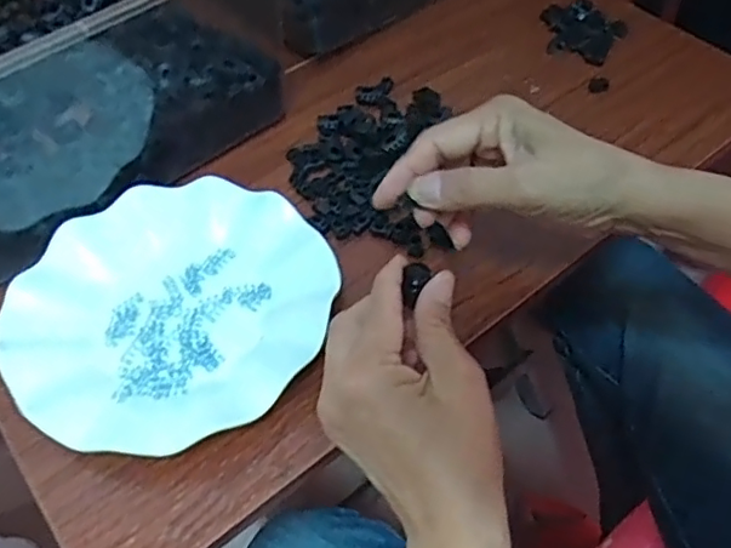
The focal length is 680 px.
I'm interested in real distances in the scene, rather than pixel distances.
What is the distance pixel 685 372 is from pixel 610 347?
64mm

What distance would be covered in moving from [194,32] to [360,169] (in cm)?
19.8

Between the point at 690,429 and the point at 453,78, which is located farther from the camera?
the point at 453,78

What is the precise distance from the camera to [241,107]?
484 millimetres

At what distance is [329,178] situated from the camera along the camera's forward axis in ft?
1.570

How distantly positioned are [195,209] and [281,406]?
0.153 metres

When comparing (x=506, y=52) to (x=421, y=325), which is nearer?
(x=421, y=325)

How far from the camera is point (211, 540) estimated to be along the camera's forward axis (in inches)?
13.65

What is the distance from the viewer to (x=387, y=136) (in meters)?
0.481

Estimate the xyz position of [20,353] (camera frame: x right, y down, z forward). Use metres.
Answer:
(-0.192, 0.044, 0.391)

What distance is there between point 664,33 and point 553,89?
0.112 m

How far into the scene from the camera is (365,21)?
22.60 inches

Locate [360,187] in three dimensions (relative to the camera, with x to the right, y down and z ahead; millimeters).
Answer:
(-3, -59, 467)

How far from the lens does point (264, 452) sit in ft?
1.217

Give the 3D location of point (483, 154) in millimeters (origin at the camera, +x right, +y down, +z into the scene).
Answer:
(64, -65, 369)

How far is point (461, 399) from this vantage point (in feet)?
0.983

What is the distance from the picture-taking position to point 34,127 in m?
0.516

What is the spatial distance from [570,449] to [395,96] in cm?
55.8

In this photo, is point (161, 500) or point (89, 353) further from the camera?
point (89, 353)

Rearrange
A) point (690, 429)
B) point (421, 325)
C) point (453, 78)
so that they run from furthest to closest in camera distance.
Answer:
point (453, 78), point (690, 429), point (421, 325)

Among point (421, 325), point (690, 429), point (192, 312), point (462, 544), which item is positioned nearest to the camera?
point (462, 544)

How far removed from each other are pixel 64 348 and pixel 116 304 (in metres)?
0.039

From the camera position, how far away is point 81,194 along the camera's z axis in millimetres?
456
